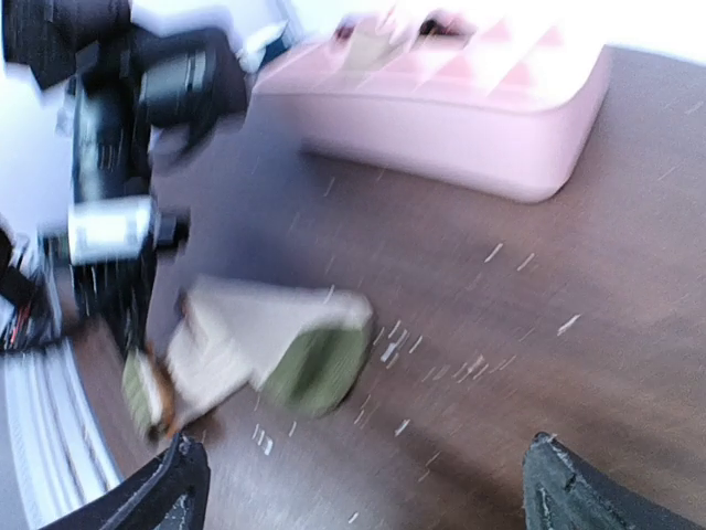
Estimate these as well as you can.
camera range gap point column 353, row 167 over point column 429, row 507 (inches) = 8
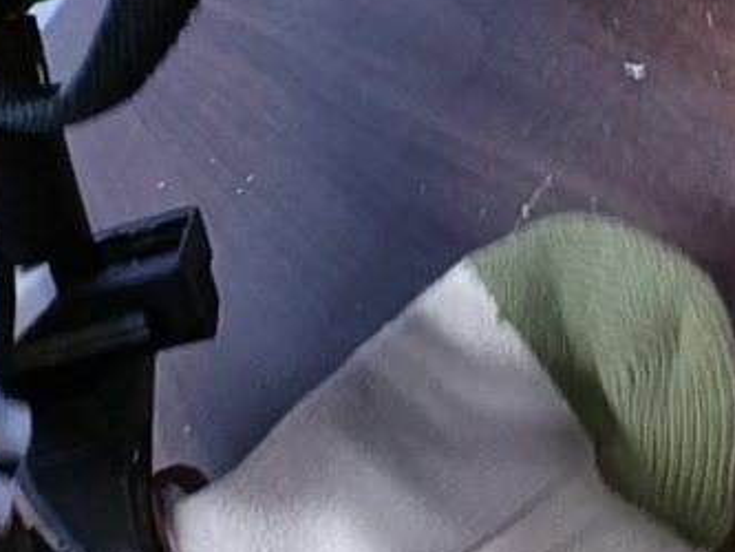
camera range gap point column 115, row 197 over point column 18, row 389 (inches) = 7
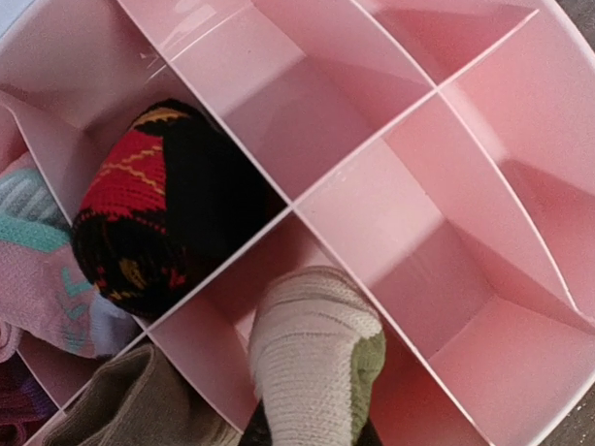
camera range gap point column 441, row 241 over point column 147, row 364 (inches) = 3
